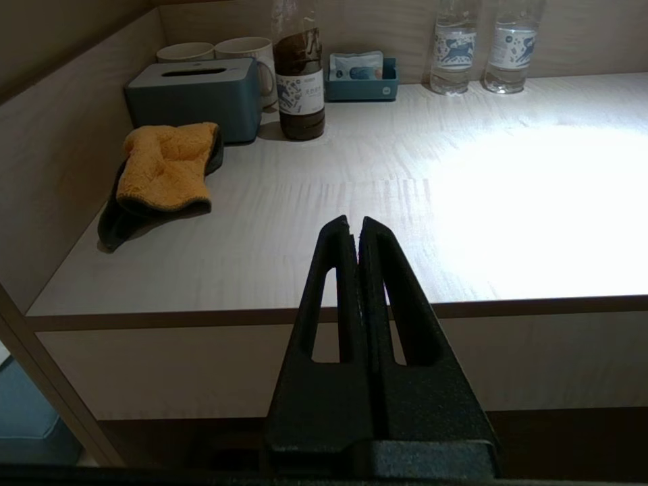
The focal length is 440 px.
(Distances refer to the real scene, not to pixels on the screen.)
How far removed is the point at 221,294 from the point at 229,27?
51.9 centimetres

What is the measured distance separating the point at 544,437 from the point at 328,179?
69.3cm

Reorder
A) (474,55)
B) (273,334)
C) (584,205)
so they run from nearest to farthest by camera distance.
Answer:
(273,334) < (584,205) < (474,55)

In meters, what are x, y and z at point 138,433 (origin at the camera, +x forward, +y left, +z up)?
(0.565, 0.243, -0.249)

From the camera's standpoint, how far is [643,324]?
0.386 meters

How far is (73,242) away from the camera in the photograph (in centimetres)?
45.7

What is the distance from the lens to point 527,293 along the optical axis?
374 millimetres

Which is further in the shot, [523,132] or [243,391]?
[523,132]

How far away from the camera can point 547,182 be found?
0.510 metres

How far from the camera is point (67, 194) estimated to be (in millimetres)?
446

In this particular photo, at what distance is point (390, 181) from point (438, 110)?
0.760 feet

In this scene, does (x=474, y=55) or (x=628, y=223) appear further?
(x=474, y=55)

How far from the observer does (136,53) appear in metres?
0.609

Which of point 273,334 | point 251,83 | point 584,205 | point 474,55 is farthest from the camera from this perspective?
point 474,55

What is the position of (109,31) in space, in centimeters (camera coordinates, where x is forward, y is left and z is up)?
(55.0, 27.2, 26.8)

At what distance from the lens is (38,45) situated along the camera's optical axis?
0.431 meters

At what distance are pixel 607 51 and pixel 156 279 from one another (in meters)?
0.802

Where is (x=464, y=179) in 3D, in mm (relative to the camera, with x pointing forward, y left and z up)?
(520, -165, 74)

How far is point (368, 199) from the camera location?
1.627ft

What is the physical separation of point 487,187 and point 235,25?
488mm

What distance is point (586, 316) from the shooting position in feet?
1.248

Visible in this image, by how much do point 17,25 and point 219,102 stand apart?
228 millimetres

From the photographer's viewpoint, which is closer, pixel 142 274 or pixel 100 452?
pixel 142 274
